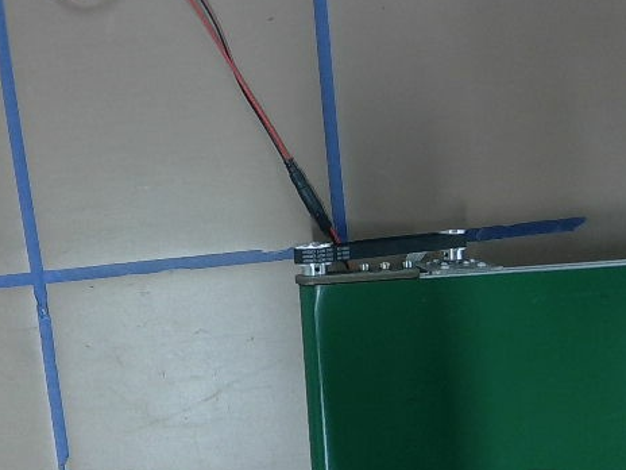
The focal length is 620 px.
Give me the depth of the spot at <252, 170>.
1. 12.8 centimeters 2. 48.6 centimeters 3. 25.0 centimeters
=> 2.
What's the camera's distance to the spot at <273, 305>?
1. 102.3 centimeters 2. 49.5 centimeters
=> 2.
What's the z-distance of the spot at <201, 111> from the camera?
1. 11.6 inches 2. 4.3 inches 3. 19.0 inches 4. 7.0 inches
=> 3.
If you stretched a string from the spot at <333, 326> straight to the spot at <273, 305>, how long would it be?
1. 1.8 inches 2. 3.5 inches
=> 2.
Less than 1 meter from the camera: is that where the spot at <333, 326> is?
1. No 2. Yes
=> 2.
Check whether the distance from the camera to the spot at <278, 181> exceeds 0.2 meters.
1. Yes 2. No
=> 1.
